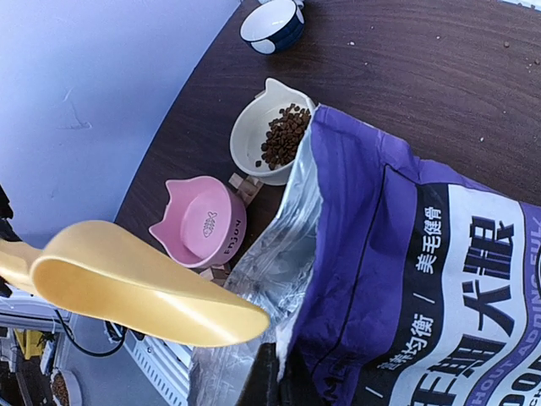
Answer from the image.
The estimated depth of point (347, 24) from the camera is 41.9 cm.
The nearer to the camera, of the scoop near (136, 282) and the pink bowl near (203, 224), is the scoop.
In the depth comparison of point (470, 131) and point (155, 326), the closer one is point (155, 326).
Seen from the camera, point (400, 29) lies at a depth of 36.6 cm.
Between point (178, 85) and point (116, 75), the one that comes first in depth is point (116, 75).
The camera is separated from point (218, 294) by 10.7 cm.
